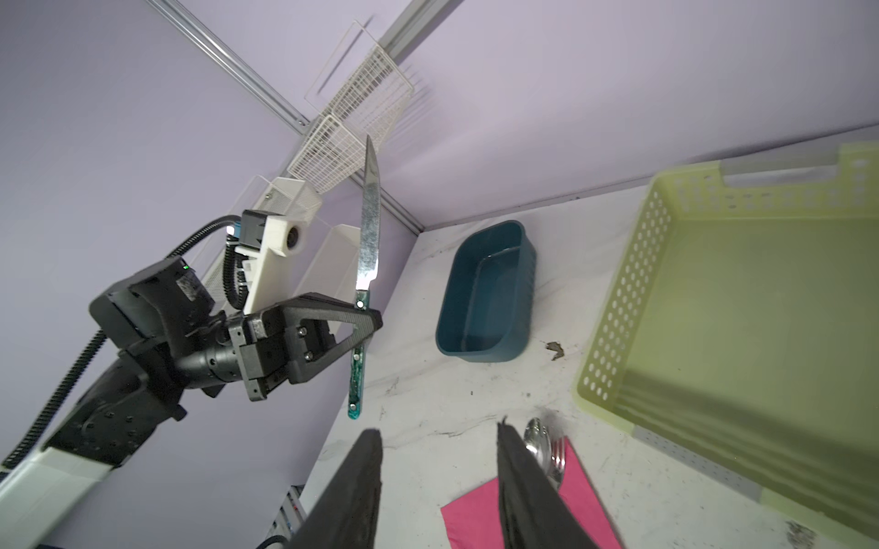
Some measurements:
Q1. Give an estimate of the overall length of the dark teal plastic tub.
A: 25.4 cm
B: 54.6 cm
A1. A: 25.4 cm

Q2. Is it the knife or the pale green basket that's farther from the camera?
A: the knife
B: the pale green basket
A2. B: the pale green basket

